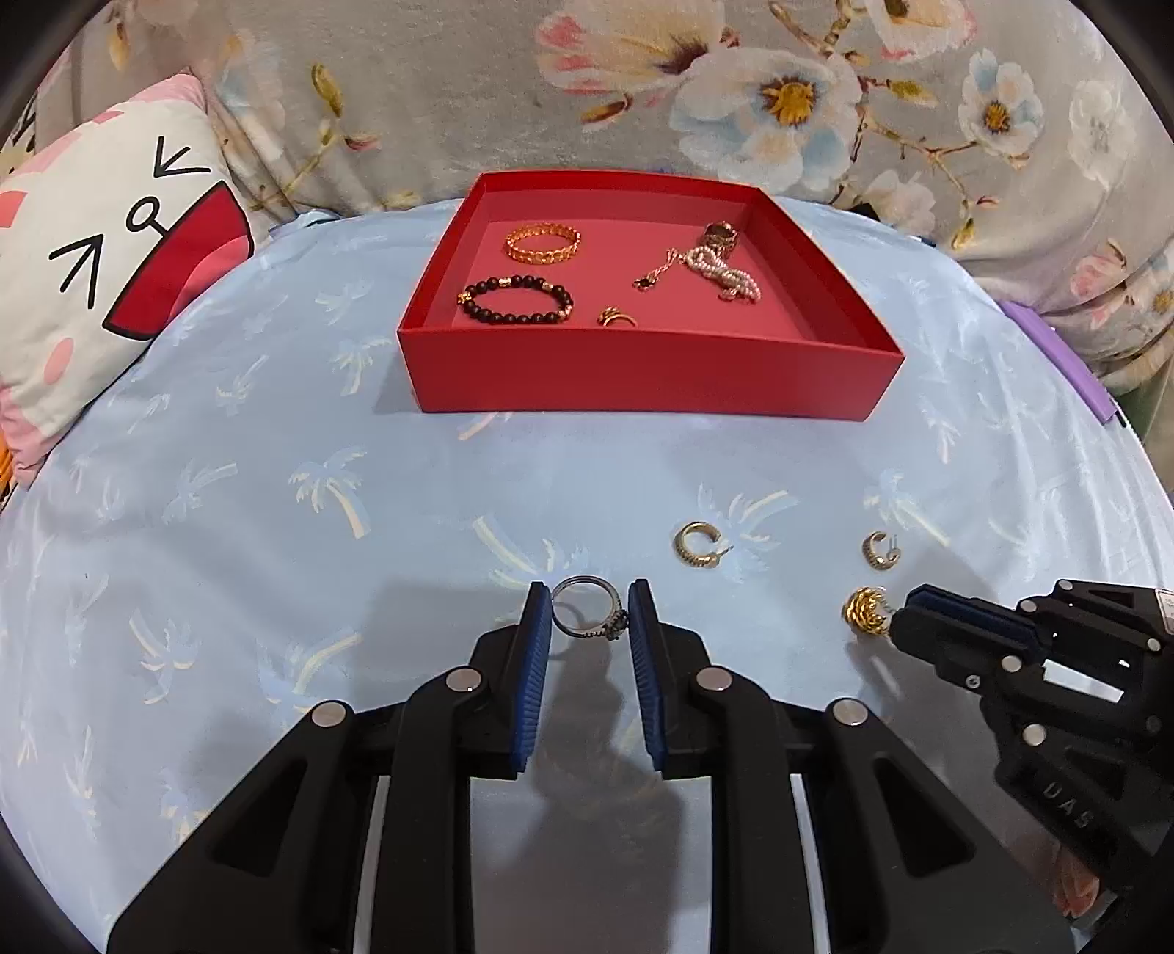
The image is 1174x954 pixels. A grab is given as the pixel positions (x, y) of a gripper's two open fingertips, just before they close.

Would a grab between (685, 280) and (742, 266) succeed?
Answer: Yes

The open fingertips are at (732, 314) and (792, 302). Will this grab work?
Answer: No

